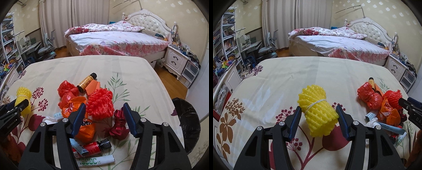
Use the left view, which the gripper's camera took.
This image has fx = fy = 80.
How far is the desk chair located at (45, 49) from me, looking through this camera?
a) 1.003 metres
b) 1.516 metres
b
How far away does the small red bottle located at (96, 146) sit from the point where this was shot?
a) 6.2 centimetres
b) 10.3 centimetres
b
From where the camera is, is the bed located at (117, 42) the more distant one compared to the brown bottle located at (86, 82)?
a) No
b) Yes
b
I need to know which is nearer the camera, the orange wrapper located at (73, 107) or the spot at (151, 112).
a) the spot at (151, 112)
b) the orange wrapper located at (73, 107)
b
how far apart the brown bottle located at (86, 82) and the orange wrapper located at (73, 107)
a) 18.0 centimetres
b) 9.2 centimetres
b
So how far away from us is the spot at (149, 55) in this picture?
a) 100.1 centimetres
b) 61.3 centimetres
a
